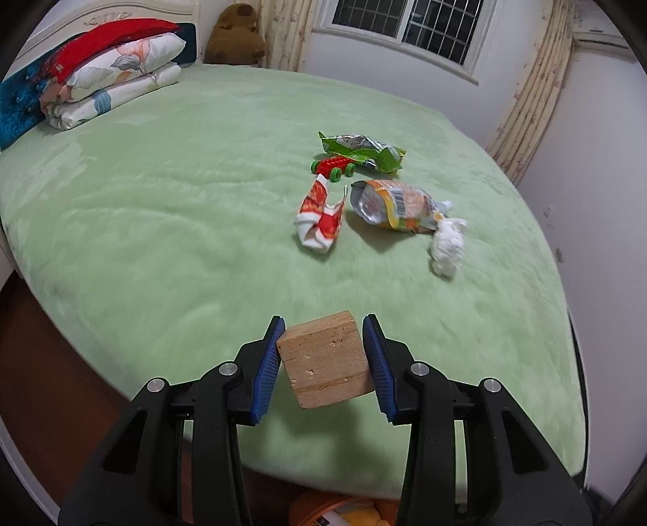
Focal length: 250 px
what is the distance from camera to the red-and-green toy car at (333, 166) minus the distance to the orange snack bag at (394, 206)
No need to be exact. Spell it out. nine centimetres
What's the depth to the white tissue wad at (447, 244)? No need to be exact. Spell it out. twenty-three centimetres
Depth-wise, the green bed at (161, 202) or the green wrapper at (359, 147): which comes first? the green bed
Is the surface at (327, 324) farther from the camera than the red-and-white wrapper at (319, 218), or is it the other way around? the red-and-white wrapper at (319, 218)
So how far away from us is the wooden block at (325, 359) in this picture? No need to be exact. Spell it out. ten centimetres
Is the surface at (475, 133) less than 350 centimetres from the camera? yes
